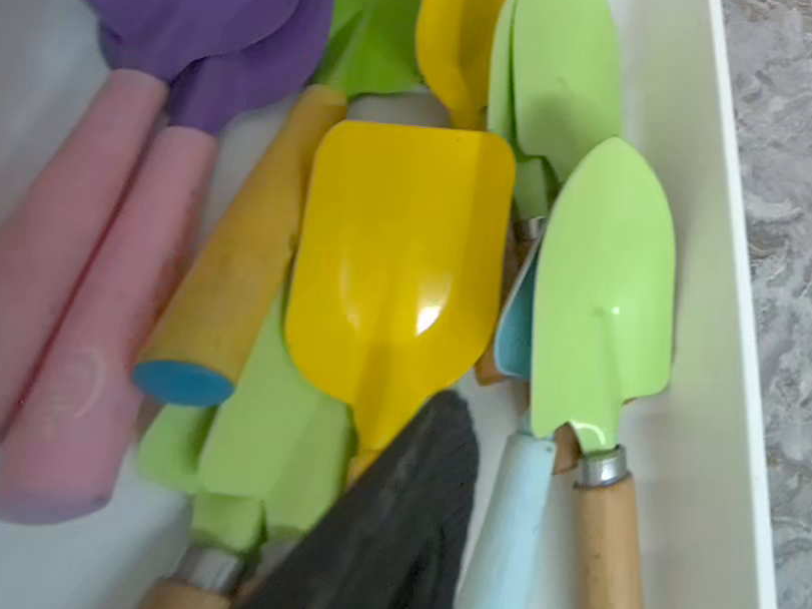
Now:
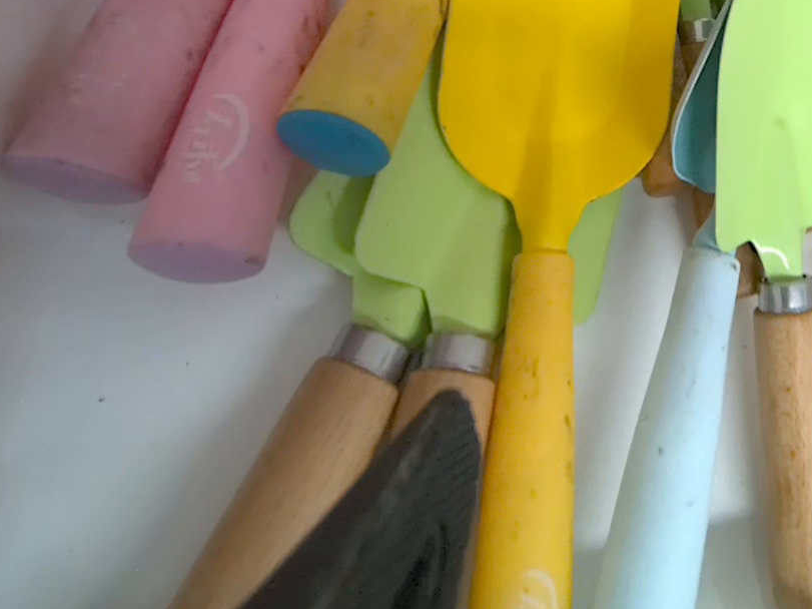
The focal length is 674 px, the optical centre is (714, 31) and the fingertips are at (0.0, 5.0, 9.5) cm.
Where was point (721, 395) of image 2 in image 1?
[530, 573]
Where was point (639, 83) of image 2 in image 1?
[473, 285]
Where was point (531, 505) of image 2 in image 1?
out of view
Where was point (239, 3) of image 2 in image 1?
[103, 255]
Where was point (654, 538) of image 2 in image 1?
out of view
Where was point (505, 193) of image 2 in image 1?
[345, 399]
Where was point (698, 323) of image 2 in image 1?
[513, 507]
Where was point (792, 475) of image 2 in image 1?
out of view
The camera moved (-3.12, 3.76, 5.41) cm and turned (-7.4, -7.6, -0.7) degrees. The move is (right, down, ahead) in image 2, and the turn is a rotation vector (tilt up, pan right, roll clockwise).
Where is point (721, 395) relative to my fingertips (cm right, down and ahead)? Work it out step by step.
Match in image 1: (530, 573)
Lens distortion: small
Without the rotation = (530, 573) rotated by (7.4, 7.6, 0.7) degrees = (629, 430)
Disparity in x = 629 − 721 = -92 px
Pixels from centre = 629 − 714 = -85 px
Depth = (focal length × move right − pixels from centre × move ahead) ÷ disparity = (674 × (-3.12) − (-85) × 5.41) ÷ (-92) = (-2102.88 − (-459.85)) ÷ (-92) = -1643.03 ÷ (-92) = 17.9 cm
Right of the camera ≈ 0.2 cm
Down from the camera ≈ 9.1 cm
Offset = (right, down, depth) − fingertips = (0.2, 9.1, 17.9) − (0.0, 5.0, 9.5) = (0.2, 4.1, 8.4) cm
If I closed now, would that point be between the fingertips? no
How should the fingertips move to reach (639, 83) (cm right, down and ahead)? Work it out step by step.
Match in image 1: (473, 285)
Lens distortion: small, but non-square pixels can throw off triangulation
Depth ≈ 20.5 cm
Right of the camera = (x − centre x) × depth ÷ focal length = (639 − 714) × 20.5 ÷ 674 = -2.3 cm
Down from the camera = (y − centre y) × depth ÷ focal length = (83 − 31) × 20.5 ÷ 674 = 1.6 cm
Offset = (right, down, depth) − fingertips = (-2.3, 1.6, 20.5) − (0.0, 5.0, 9.5) = (-2.3, -3.4, 11.0) cm
If I closed now, would that point be between the fingertips? no
